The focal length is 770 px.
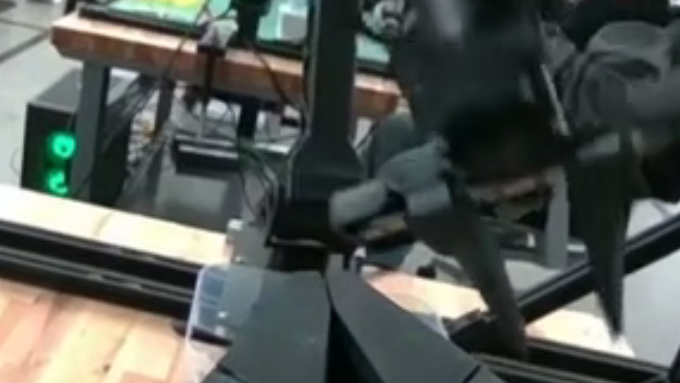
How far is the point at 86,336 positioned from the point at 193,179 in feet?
7.322

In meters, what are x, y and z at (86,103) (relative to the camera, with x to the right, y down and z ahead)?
(-0.626, -0.217, 1.840)

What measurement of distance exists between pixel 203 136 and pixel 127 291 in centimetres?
221.4

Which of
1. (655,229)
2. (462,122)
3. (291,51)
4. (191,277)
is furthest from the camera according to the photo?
(291,51)

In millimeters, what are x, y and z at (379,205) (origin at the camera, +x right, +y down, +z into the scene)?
(19, 7, 400)

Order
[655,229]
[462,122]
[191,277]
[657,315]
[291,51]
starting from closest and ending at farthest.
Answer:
[462,122], [655,229], [191,277], [291,51], [657,315]

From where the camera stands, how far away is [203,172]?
281.6 centimetres

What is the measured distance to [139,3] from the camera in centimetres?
197.9

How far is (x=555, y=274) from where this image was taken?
68.3 cm

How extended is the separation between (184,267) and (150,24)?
3.919 ft

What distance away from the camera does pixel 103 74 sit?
1795mm

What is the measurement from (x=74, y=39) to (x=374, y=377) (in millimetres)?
1711

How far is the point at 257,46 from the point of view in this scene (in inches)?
69.55

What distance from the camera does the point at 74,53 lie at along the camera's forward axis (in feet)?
5.434

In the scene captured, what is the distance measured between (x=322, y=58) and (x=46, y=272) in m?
0.313

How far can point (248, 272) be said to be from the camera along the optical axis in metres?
0.719

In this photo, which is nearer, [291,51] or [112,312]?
[112,312]

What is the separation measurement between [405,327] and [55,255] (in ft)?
2.247

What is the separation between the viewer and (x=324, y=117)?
64.6 centimetres

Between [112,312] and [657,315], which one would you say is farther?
[657,315]

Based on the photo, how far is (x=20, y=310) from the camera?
638mm

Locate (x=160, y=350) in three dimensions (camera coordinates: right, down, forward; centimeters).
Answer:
(-15.2, 13.4, 63.8)

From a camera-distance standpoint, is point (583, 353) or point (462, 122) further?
point (583, 353)
